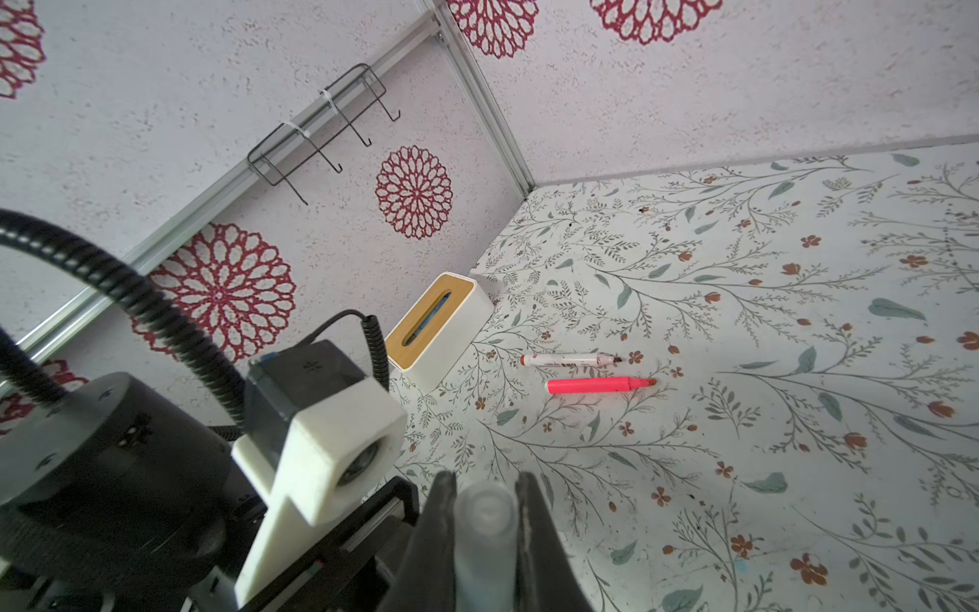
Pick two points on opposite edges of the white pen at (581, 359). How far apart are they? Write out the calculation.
True span ≈ 12.7 cm
Edges: (520, 359), (621, 359)
Span in the image = 621 − 520 = 101 px
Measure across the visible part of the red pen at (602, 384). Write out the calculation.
True span ≈ 11.9 cm
Edges: (546, 387), (655, 382)
Span in the image = √((655 − 546)² + (387 − 382)²) = 109 px
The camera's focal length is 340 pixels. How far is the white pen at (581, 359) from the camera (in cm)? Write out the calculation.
Distance from the camera = focal length × true span ÷ span in the image = 340 × 12.7 ÷ 101 = 42.8 cm
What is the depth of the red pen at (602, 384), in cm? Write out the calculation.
Distance from the camera = focal length × true span ÷ span in the image = 340 × 11.9 ÷ 109 = 37.1 cm
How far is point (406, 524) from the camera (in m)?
0.151
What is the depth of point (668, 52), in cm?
48.4
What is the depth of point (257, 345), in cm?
56.6
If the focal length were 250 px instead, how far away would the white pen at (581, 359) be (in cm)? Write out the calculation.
Distance from the camera = focal length × true span ÷ span in the image = 250 × 12.7 ÷ 101 = 31.4 cm
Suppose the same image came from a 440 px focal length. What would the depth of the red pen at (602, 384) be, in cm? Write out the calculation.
Distance from the camera = focal length × true span ÷ span in the image = 440 × 11.9 ÷ 109 = 48.0 cm
